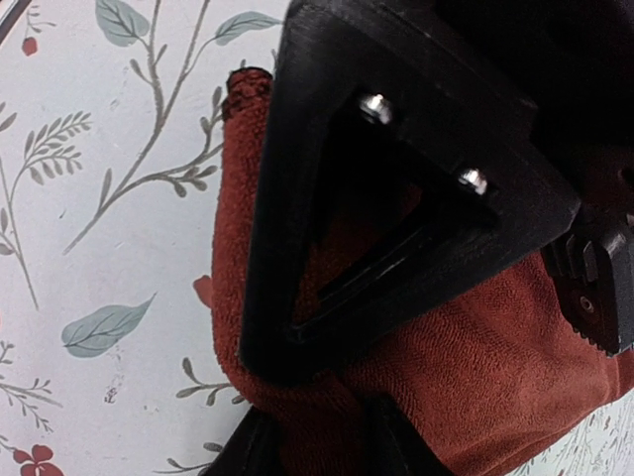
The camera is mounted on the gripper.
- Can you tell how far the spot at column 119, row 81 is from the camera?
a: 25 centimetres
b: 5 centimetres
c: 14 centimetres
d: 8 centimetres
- d
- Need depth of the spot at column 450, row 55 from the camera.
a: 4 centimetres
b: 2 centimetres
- a
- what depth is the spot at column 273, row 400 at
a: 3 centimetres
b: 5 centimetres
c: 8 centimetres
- c
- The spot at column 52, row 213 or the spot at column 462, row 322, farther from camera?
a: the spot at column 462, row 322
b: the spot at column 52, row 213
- a
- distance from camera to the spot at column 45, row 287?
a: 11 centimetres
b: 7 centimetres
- b
